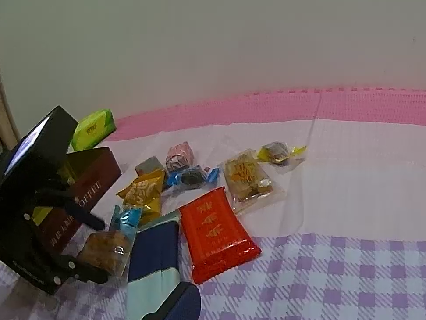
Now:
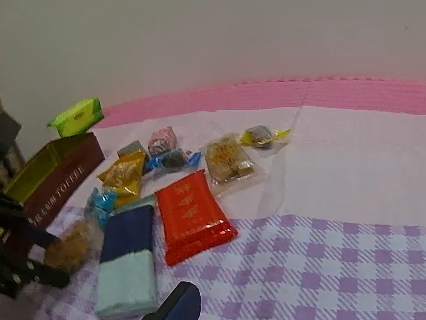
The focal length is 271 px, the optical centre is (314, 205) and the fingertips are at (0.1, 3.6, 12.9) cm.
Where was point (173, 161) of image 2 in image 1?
[192, 178]
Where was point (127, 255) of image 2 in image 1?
[154, 273]
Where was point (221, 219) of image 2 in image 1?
[244, 238]
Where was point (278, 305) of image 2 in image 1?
out of view
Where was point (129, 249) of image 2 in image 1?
[156, 268]
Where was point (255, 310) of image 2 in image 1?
out of view
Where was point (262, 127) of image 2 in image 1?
[278, 144]
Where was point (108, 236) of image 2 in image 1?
[135, 254]
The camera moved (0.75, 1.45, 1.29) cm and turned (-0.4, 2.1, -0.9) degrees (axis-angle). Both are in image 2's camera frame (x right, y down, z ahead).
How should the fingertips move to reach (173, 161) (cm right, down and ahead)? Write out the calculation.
Same point in image 1: (192, 178)
Lens distortion: too large to triangulate
Depth by eye ≈ 27.9 cm
Right of the camera ≈ -16.3 cm
Down from the camera ≈ -5.1 cm
From the fingertips = (right, down, depth) - fingertips = (-16.3, -5.1, 27.9) - (0.1, 3.6, 12.9) = (-16.4, -8.7, 15.0) cm
Between the fingers? no
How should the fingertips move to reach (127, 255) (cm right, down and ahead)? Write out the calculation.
Same point in image 1: (154, 273)
Lens distortion: too large to triangulate
Depth by eye ≈ 17.5 cm
Right of the camera ≈ -14.9 cm
Down from the camera ≈ 4.0 cm
From the fingertips = (right, down, depth) - fingertips = (-14.9, 4.0, 17.5) - (0.1, 3.6, 12.9) = (-15.0, 0.4, 4.6) cm
Between the fingers? no
